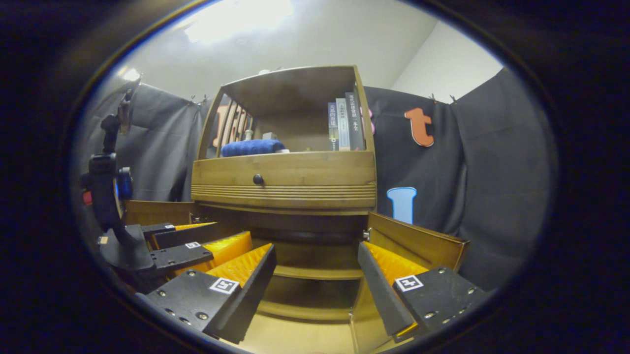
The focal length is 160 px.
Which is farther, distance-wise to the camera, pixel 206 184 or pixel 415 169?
pixel 415 169

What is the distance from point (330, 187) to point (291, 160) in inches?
5.03

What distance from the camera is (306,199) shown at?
389 mm

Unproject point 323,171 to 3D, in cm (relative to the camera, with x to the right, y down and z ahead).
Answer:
(1.9, -2.7, 39.9)

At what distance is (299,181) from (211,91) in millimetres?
1864

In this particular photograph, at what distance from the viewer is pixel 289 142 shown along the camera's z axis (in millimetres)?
785

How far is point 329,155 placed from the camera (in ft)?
1.322

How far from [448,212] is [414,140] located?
53.5 cm

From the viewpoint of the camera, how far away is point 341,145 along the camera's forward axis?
51.5 centimetres

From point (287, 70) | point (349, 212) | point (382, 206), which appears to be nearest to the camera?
point (349, 212)

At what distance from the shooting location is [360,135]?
0.476m

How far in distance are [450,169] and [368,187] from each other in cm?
76.4

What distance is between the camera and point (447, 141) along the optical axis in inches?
28.46

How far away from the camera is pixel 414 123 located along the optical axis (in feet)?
2.518

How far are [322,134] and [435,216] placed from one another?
0.818 meters

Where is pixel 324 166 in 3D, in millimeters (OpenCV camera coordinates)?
(23, -41, 400)

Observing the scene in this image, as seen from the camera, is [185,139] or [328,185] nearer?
[328,185]

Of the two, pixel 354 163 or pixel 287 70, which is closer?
pixel 354 163

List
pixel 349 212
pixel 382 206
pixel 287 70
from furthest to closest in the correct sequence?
pixel 382 206 → pixel 287 70 → pixel 349 212

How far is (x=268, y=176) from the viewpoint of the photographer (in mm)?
406

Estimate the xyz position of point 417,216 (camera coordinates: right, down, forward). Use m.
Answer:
(0.539, 0.211, 0.696)

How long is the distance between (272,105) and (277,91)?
139mm

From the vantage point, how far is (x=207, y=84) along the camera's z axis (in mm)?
1201
